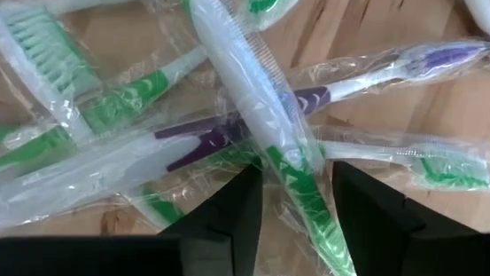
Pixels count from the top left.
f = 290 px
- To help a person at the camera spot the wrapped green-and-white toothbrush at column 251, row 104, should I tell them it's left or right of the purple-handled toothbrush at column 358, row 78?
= left
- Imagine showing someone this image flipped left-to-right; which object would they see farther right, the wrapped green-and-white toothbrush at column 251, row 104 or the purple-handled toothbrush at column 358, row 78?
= the wrapped green-and-white toothbrush
